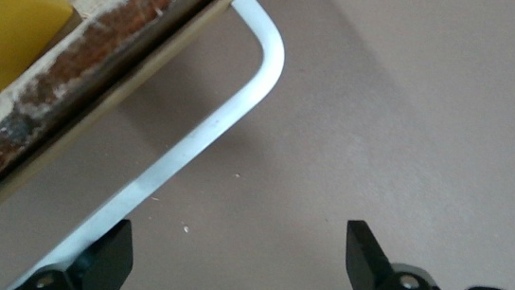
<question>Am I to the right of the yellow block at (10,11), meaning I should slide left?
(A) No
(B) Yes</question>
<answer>(B) Yes</answer>
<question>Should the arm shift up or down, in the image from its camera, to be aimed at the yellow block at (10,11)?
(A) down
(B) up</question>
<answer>(B) up</answer>
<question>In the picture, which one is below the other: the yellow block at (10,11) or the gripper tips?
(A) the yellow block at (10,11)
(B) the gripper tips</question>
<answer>(B) the gripper tips</answer>
